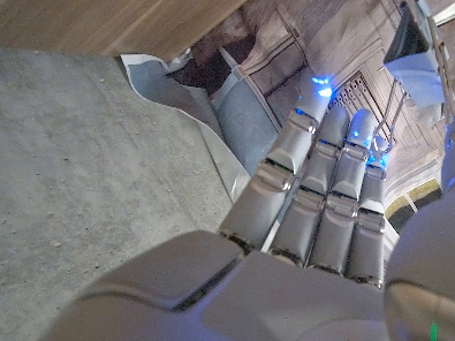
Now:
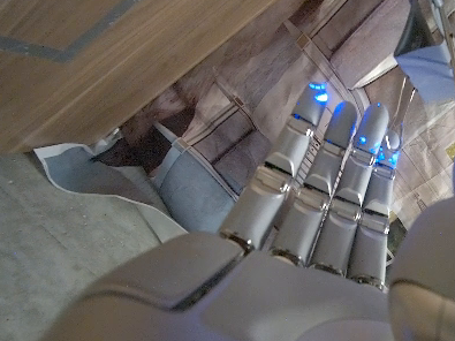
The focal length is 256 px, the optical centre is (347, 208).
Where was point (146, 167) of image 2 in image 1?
[209, 90]
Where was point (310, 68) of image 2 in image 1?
[372, 0]
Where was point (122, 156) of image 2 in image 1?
[191, 76]
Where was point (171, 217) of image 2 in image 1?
[223, 140]
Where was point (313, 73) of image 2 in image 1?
[374, 6]
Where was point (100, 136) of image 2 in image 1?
[175, 54]
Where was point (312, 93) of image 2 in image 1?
moved
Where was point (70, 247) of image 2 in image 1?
[140, 146]
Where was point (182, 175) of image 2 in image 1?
[237, 102]
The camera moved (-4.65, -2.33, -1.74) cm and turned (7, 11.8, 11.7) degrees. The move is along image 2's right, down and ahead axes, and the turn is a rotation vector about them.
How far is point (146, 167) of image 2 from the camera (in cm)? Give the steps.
Match in image 1: (209, 90)
Lens distortion: small, but non-square pixels can throw off triangulation
Estimated depth ≈ 59.0 cm
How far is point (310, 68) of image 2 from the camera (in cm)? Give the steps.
Match in image 1: (372, 0)
Lens distortion: small, but non-square pixels can throw off triangulation
Estimated depth ≈ 53.0 cm
